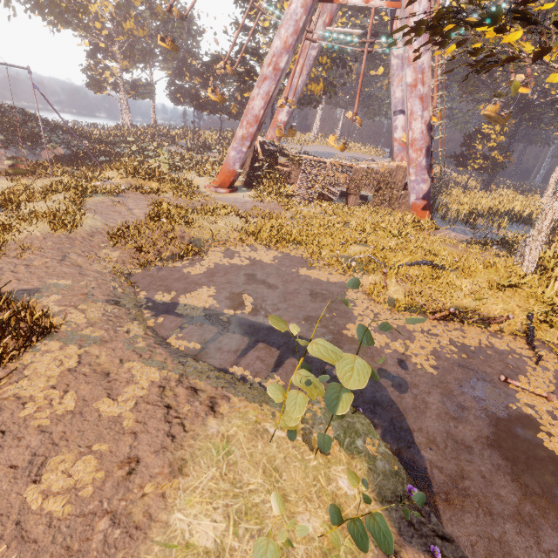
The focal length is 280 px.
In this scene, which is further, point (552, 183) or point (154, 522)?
point (552, 183)

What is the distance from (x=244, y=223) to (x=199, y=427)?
12124 mm

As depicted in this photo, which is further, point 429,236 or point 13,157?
point 13,157

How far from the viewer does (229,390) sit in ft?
18.2

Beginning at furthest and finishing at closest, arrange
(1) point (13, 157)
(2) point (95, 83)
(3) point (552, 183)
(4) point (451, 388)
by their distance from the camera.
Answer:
(2) point (95, 83) → (3) point (552, 183) → (1) point (13, 157) → (4) point (451, 388)

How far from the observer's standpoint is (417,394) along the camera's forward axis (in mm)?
6531

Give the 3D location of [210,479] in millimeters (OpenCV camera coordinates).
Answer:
(-977, 2870, 3984)

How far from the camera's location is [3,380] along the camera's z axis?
482 cm

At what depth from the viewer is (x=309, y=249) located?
13.8 metres

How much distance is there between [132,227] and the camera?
1202 centimetres

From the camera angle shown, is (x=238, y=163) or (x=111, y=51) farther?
(x=111, y=51)

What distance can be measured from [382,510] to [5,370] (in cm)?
678

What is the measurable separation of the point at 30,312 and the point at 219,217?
1020 centimetres

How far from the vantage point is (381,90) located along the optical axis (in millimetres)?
71938

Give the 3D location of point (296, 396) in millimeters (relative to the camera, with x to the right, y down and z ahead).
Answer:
(243, 1597, 3799)

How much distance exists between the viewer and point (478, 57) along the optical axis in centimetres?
4125

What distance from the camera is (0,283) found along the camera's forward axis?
7.23 metres

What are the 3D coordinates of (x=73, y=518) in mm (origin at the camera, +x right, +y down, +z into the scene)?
(-2475, 2885, 3363)

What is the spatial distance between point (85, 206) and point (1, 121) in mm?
22725

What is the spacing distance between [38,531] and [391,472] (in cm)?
494

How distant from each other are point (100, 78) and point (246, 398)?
63.6m

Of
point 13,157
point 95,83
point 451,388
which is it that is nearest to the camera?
point 451,388

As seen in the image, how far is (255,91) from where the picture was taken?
19000 millimetres
